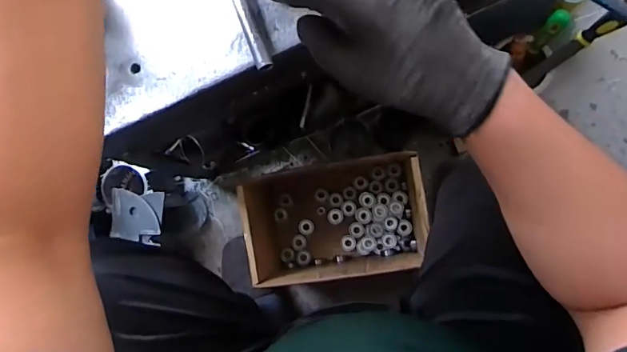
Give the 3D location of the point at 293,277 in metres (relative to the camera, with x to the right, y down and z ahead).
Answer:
(-0.035, 0.173, 0.783)

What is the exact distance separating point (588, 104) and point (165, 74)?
818 mm

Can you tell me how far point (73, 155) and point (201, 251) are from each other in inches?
28.65

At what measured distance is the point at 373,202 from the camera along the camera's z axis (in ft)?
3.043

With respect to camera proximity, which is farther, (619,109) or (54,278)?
(619,109)

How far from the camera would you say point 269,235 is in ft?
2.844

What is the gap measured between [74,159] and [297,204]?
26.06 inches

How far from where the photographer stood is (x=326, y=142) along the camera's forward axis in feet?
3.138

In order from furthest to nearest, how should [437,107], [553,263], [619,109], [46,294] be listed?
1. [619,109]
2. [553,263]
3. [437,107]
4. [46,294]

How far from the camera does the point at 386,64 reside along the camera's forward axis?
0.974 ft

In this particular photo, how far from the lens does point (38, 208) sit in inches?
10.88

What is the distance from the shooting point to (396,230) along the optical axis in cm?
91.0

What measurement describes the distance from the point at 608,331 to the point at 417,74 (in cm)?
26.6

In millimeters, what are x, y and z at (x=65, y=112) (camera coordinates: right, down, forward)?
(-157, -40, 289)

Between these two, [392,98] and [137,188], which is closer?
[392,98]

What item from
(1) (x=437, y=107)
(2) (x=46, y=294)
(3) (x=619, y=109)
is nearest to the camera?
(2) (x=46, y=294)

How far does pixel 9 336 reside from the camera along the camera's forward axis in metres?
0.252

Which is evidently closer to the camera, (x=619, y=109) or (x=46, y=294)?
(x=46, y=294)

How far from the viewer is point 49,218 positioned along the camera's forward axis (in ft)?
0.926

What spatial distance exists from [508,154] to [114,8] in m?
0.493

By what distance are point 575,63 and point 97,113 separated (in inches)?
36.26

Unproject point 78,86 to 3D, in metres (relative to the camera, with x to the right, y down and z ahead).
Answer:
(-0.152, -0.058, 0.297)

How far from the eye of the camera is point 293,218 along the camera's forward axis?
94.6cm
